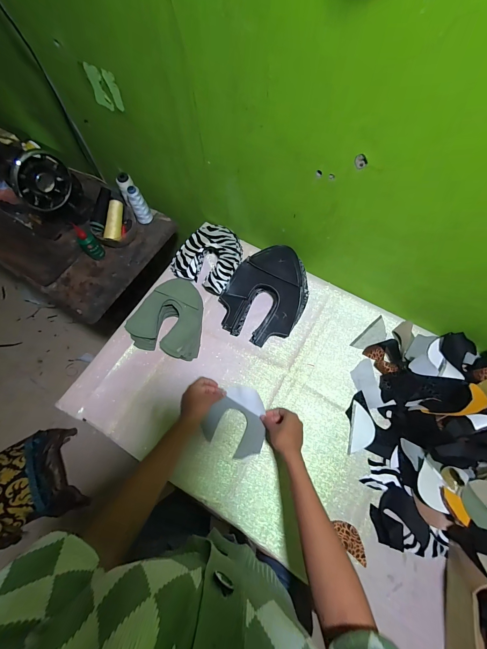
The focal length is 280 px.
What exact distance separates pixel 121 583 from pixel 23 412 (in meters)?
1.681

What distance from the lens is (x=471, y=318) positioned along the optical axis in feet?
1.910

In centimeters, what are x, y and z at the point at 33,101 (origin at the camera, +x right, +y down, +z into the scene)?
(-64.5, -68.3, 84.5)

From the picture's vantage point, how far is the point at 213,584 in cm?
25.0

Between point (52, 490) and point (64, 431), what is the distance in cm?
28.5

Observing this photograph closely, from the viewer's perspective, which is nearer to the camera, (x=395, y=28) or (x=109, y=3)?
(x=395, y=28)

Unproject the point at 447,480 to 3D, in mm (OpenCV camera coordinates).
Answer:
(389, 297, 525)

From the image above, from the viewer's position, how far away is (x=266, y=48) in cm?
38.6

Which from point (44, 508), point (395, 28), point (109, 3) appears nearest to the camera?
point (395, 28)

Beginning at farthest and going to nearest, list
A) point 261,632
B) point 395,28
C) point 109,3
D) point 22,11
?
point 22,11 → point 109,3 → point 395,28 → point 261,632

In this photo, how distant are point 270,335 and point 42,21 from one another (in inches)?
32.48

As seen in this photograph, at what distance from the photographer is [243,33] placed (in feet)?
1.269

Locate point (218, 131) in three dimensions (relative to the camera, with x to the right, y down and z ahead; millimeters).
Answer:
(-49, -381, 543)

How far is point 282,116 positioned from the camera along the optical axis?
1.481 feet

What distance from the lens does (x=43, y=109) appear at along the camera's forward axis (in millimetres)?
854

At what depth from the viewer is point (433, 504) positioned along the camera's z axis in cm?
51.8

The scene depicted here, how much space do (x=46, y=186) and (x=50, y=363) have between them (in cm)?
112.0

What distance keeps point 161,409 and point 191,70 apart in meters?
0.665

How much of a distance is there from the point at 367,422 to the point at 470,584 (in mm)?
273

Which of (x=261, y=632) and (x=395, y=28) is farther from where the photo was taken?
(x=395, y=28)

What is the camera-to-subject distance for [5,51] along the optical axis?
708 millimetres

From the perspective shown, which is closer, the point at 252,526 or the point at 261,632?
the point at 261,632

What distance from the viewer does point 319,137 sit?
1.464ft
